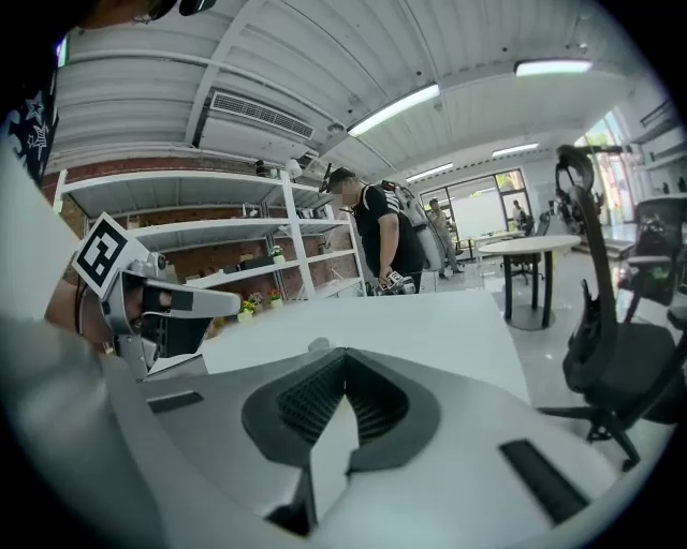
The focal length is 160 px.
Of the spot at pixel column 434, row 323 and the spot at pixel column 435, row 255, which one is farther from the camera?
It would be the spot at pixel column 435, row 255.
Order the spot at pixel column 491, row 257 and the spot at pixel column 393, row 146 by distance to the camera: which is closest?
The spot at pixel column 393, row 146 is closer to the camera.
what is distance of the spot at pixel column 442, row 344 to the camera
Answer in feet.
About 0.8 ft from the camera.
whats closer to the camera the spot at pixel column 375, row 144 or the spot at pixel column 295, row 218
Looks like the spot at pixel column 295, row 218.
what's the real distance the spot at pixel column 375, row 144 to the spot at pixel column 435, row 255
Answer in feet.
I get 8.8 ft.
